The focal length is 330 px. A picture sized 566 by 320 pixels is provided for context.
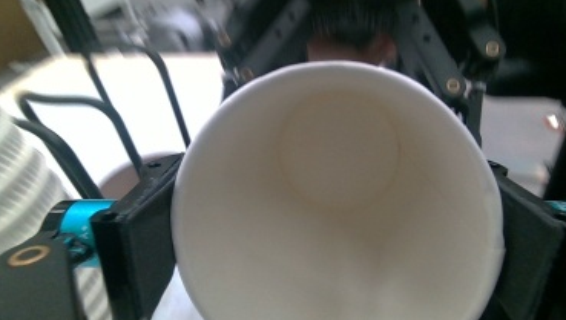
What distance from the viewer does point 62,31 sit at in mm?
1188

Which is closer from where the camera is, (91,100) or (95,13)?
(91,100)

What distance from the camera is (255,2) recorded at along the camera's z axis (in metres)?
0.15

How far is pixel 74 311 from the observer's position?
5.0cm

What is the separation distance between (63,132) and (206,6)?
2819mm

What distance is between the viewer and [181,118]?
27.9 cm

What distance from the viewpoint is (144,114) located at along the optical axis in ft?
1.38

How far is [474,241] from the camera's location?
7.3cm

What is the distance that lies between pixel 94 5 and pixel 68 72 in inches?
74.51

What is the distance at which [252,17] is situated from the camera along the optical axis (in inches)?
5.96

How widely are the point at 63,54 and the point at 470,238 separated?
2368 millimetres

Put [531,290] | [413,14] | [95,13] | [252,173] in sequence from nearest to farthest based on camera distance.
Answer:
1. [531,290]
2. [252,173]
3. [413,14]
4. [95,13]

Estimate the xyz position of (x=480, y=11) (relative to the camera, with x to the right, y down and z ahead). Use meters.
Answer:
(0.079, -0.059, 0.132)

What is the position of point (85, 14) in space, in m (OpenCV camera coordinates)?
(-0.700, -0.516, 1.196)

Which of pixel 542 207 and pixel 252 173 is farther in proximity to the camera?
pixel 252 173

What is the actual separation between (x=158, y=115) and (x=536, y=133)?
1.58 meters

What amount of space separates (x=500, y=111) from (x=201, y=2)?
253.2cm

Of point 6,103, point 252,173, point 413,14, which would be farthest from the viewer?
point 6,103

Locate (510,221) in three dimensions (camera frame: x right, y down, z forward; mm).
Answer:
(49, 13, 70)

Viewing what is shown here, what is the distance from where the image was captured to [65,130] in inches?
15.97

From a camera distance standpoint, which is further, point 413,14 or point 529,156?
point 529,156

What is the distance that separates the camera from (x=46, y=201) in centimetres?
16.2

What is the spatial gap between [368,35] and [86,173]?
6.50 inches
